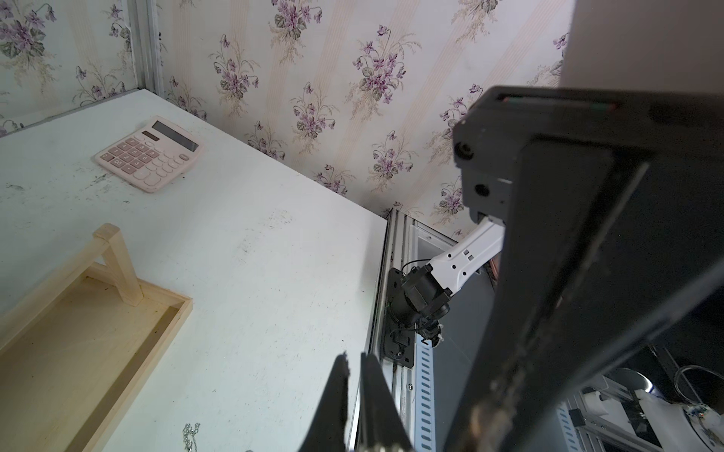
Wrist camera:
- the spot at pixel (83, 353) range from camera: 30.8 centimeters
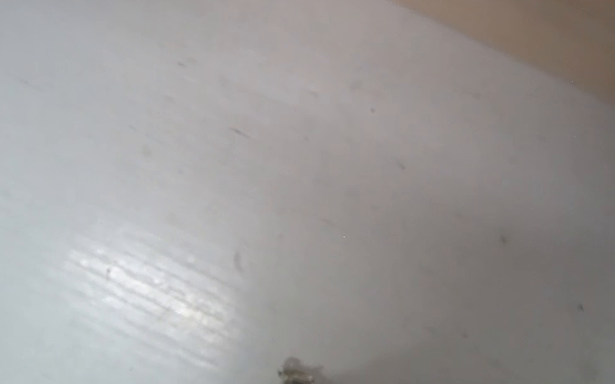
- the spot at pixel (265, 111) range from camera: 8.6 centimeters
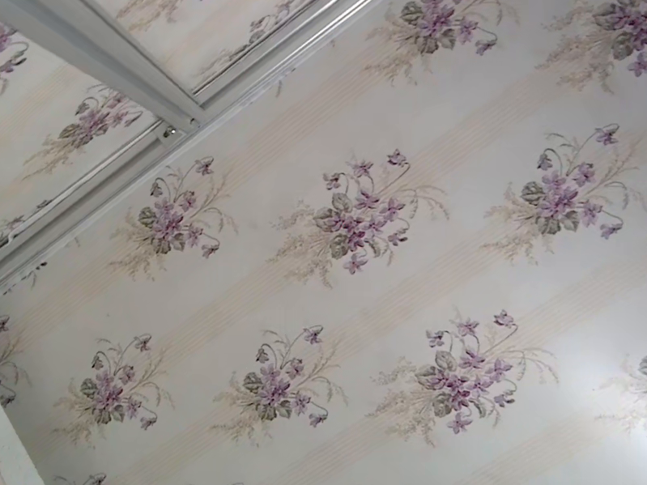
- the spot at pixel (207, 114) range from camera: 62.7 centimeters
